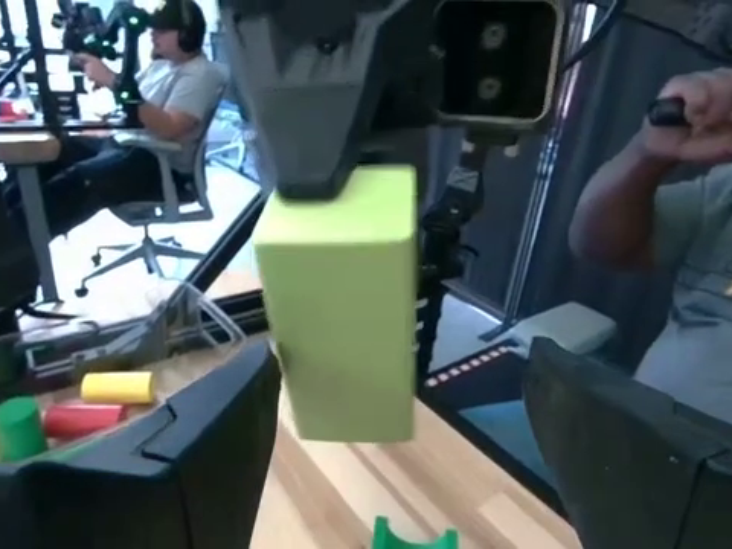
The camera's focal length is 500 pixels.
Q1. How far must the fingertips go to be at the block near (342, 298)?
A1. 2.3 centimeters

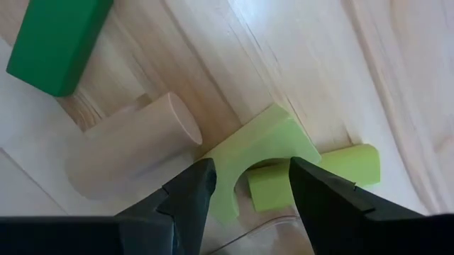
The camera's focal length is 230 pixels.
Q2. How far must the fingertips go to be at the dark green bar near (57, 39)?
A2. 10.7 centimeters

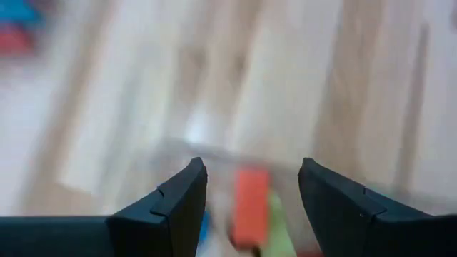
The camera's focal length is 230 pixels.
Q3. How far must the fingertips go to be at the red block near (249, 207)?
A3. 11.8 centimeters

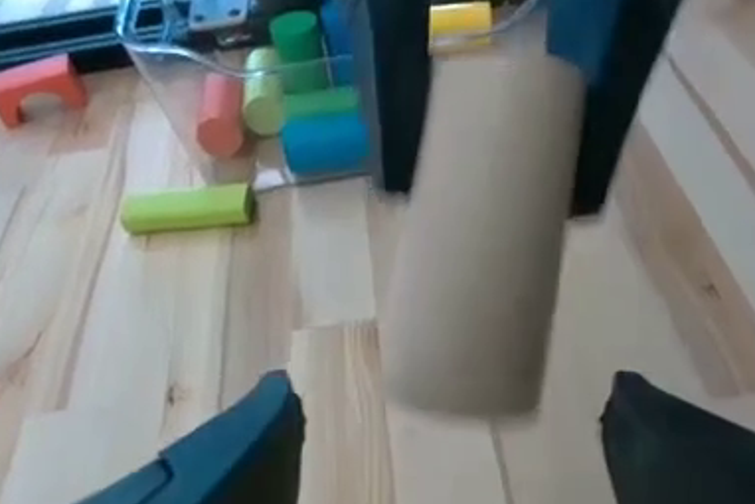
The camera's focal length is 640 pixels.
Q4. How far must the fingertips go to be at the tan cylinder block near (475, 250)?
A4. 2.7 centimeters

